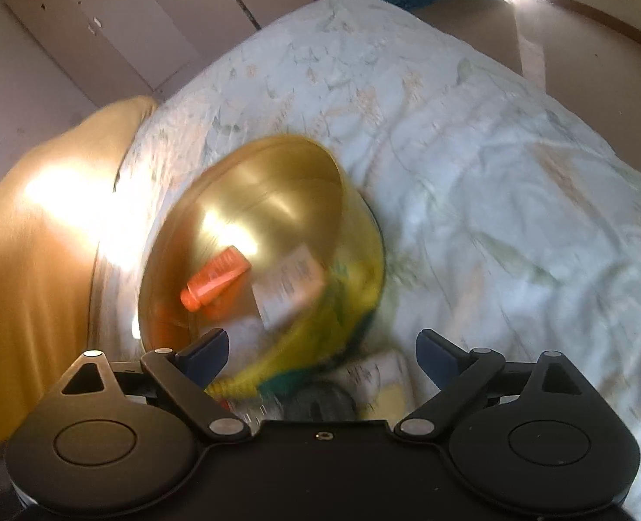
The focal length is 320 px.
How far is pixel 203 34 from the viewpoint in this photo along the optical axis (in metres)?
1.620

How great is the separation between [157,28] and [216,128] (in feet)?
5.734

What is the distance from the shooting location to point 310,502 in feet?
0.129

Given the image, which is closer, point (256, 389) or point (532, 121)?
point (256, 389)

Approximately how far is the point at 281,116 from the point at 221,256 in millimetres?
247

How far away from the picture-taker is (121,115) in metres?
0.792

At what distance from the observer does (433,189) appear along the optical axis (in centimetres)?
29.1

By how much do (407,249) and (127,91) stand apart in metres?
2.376

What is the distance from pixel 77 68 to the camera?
57.43 inches

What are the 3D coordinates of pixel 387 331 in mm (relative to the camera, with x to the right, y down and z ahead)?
(54, 58, 257)

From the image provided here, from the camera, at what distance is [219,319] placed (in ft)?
1.188

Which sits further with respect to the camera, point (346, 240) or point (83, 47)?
point (83, 47)

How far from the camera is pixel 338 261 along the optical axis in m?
0.221

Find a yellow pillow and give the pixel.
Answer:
(35,250)

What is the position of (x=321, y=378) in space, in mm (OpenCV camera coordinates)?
(1, 88, 233)

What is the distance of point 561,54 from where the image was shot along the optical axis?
3.243ft

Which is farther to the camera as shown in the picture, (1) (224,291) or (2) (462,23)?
(2) (462,23)

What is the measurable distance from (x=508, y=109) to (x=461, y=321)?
0.242 metres
